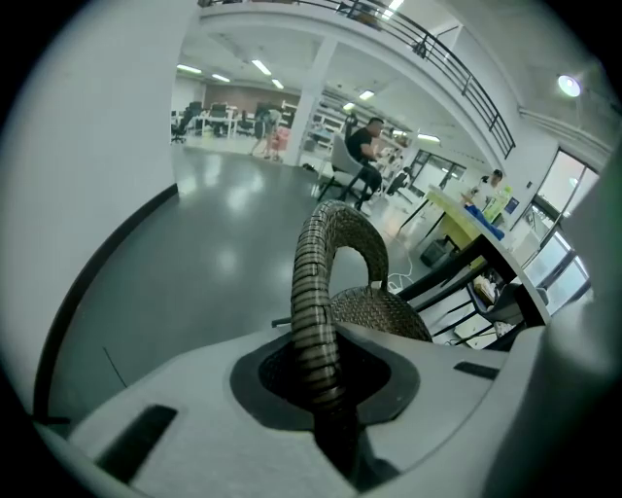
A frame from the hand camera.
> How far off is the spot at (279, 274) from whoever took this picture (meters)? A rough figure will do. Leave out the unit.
0.9
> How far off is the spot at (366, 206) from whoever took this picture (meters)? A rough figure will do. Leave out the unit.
2.1
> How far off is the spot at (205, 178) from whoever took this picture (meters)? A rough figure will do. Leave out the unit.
1.4
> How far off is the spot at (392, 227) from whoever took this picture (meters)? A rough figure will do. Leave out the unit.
2.1
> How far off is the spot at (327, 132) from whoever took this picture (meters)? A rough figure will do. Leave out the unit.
2.3
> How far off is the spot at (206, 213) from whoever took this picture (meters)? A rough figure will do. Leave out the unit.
1.0
